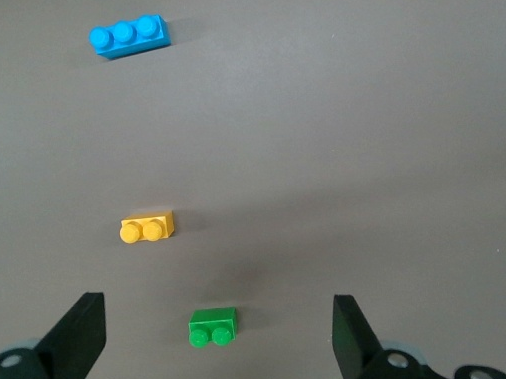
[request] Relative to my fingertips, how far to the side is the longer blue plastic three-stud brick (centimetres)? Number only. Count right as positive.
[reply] -12
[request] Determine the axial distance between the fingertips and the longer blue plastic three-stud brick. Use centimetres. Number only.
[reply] 35
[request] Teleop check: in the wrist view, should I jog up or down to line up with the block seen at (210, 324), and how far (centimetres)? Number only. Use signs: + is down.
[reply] 20
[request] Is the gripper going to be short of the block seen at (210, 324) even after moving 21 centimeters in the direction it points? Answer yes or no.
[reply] Yes.
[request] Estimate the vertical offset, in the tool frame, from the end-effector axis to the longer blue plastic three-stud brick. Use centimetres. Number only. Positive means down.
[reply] -19
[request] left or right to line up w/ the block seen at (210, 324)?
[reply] left
